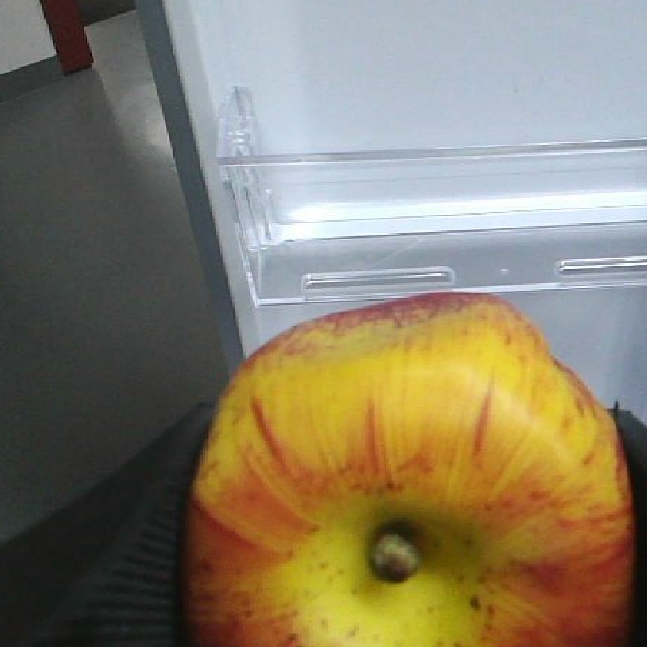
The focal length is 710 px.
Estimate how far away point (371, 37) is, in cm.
37.6
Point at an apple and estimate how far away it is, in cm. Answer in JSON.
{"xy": [410, 481], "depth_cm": 8.8}
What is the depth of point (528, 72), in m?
0.399
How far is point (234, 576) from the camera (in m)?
0.089
